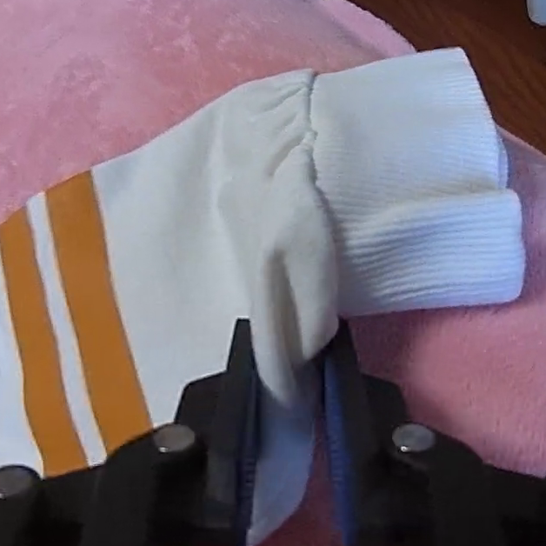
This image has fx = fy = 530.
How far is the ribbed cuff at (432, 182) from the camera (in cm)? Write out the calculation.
True span: about 4.6 cm
Edges: (325, 202), (509, 169)
Span in pixels = sqrt((509 - 325)^2 + (202 - 169)^2) = 187 px
Distance from the camera = focal length * true span / span in pixels = 530 * 4.6 / 187 = 13.0 cm
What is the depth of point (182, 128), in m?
0.17
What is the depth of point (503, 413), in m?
0.10
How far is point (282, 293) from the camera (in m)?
0.12
